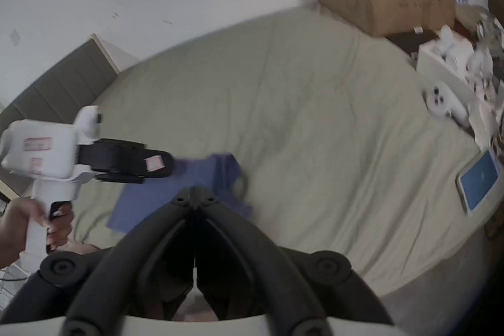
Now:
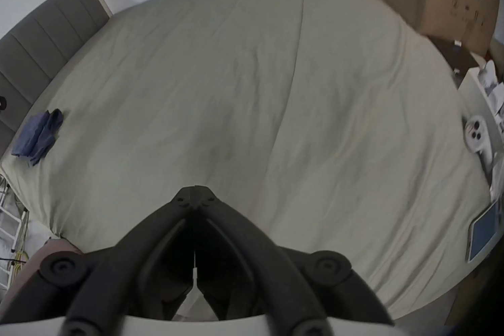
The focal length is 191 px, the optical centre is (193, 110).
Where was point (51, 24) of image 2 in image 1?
[67, 81]
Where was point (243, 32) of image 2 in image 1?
[221, 76]
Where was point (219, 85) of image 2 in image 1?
[201, 117]
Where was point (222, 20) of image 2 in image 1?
[206, 69]
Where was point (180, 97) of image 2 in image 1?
[173, 130]
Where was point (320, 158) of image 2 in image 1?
[273, 153]
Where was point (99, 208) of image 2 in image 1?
[113, 214]
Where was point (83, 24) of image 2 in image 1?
[95, 80]
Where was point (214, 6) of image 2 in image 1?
[200, 58]
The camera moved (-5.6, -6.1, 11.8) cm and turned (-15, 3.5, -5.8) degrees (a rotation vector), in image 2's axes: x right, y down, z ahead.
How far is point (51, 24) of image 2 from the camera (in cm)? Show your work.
Same point in image 1: (67, 81)
Lens distortion: too large to triangulate
Depth ~ 76.7 cm
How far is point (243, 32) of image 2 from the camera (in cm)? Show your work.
Same point in image 1: (221, 76)
Lens distortion: too large to triangulate
Depth ~ 45.7 cm
